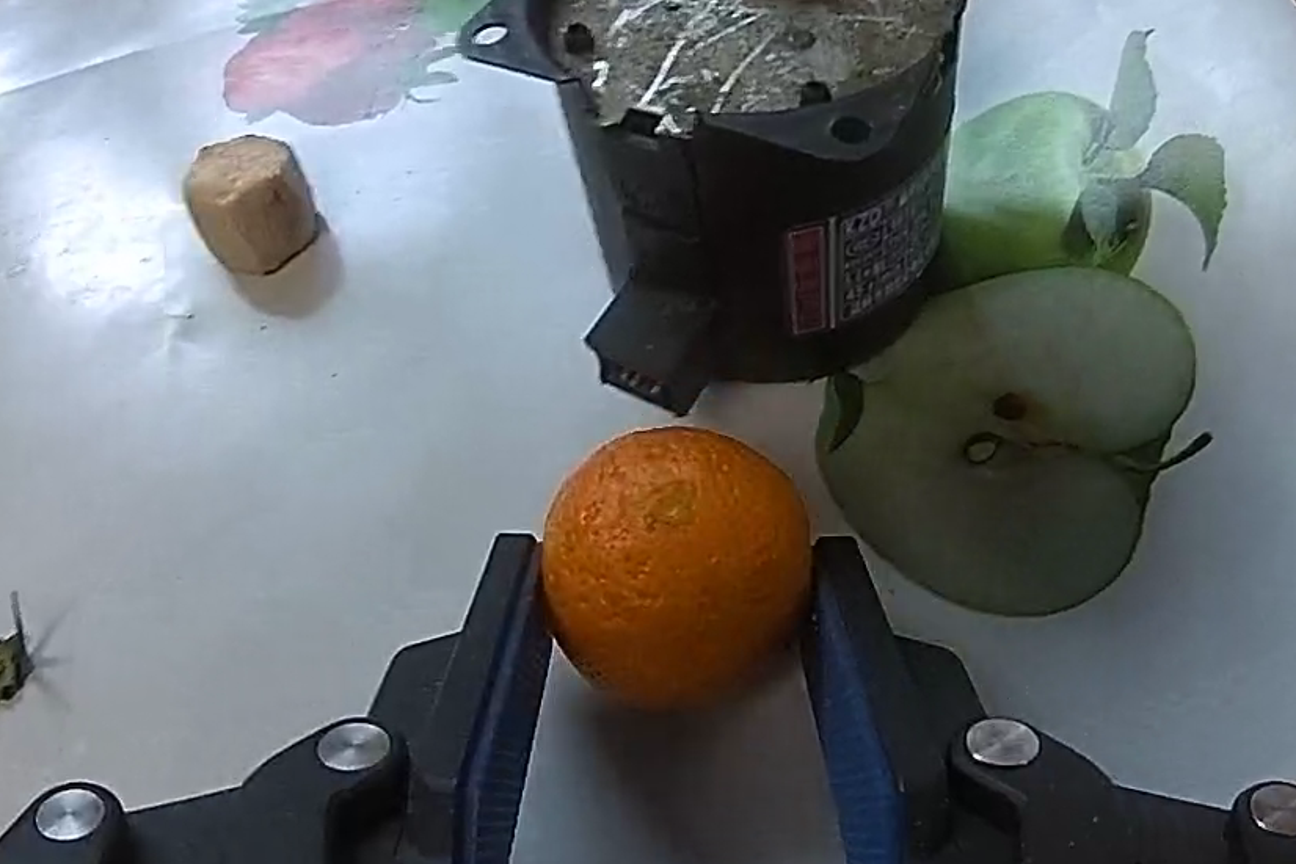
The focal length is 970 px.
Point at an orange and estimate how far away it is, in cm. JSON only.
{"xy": [673, 548], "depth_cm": 10.3}
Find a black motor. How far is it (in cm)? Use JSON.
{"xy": [742, 44], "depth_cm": 12.0}
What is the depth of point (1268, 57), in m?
0.129
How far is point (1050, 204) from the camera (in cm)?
15.4
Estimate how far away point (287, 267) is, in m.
0.181
